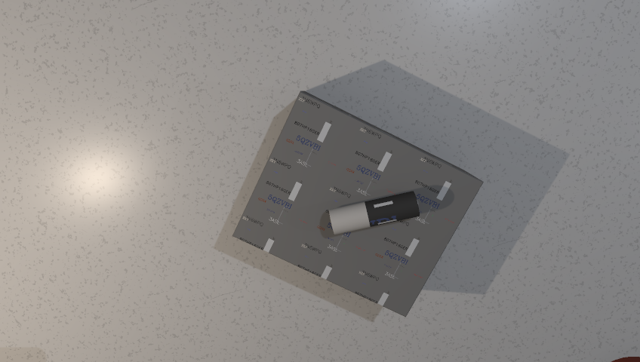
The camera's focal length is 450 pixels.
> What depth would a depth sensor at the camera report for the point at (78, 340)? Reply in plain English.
Estimated at 18.6 in.
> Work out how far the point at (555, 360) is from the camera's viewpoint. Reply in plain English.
18.2 in or so.
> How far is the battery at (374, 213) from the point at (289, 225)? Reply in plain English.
Around 2.9 in, point to point.
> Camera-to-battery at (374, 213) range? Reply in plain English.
Close to 13.9 in.
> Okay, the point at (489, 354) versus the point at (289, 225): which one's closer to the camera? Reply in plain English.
It's the point at (289, 225).
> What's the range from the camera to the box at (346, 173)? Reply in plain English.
About 14.5 in.
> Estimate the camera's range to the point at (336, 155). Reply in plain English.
Approximately 14.4 in.
